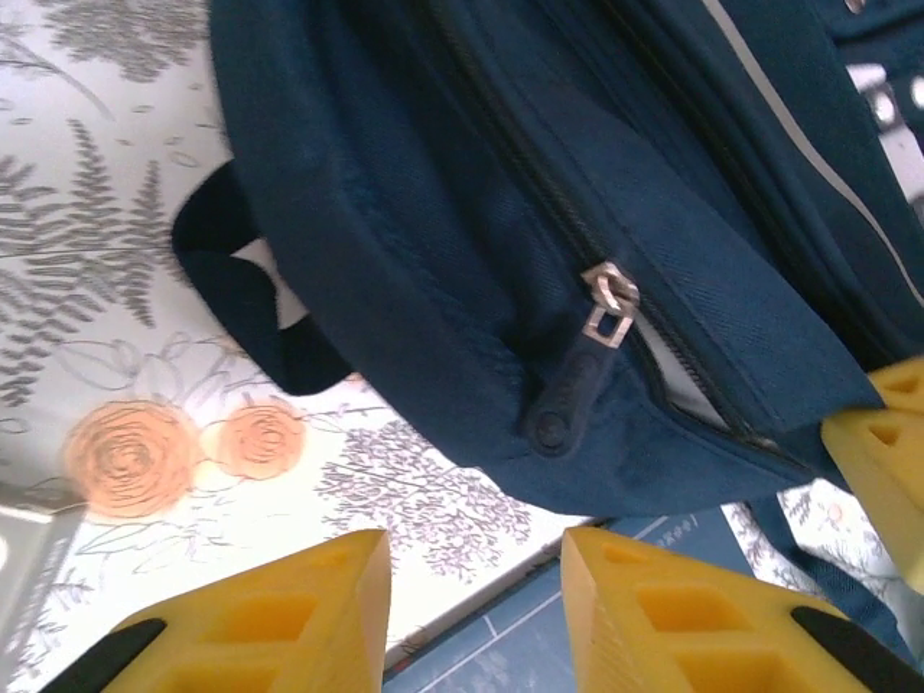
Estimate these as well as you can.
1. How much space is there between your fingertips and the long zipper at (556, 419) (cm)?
~4.3 cm.
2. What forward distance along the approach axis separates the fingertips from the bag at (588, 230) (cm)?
~4.9 cm.
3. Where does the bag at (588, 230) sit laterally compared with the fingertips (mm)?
Right by 24 mm.
